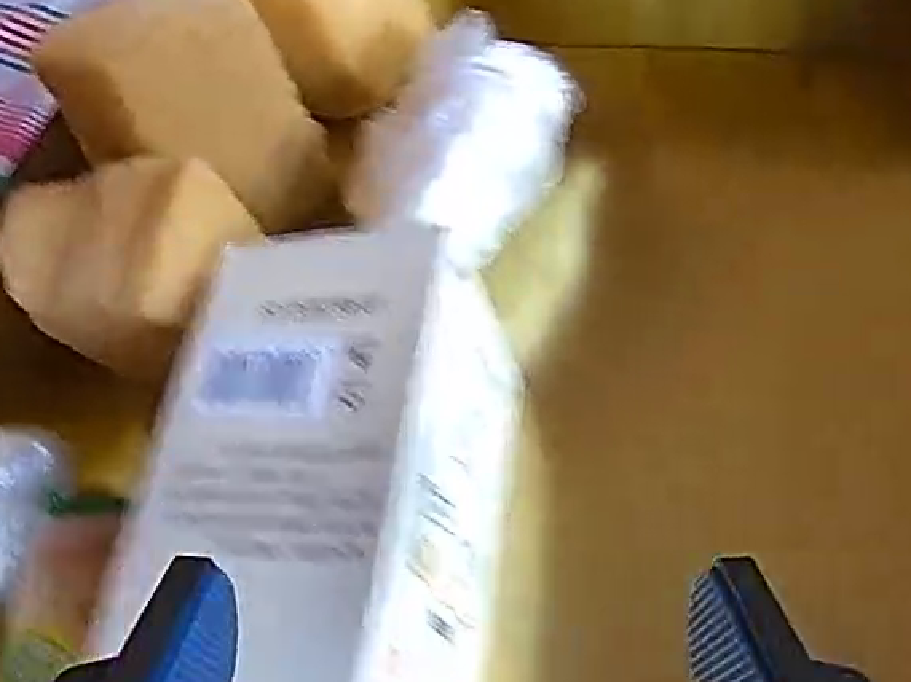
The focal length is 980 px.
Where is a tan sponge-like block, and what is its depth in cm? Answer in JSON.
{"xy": [176, 64], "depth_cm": 21.2}
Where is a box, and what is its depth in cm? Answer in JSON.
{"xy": [335, 424], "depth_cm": 16.1}
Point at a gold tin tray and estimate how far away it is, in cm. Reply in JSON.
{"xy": [867, 295], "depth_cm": 20.8}
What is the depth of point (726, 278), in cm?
22.1
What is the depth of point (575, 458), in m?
0.207
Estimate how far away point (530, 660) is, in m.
0.185
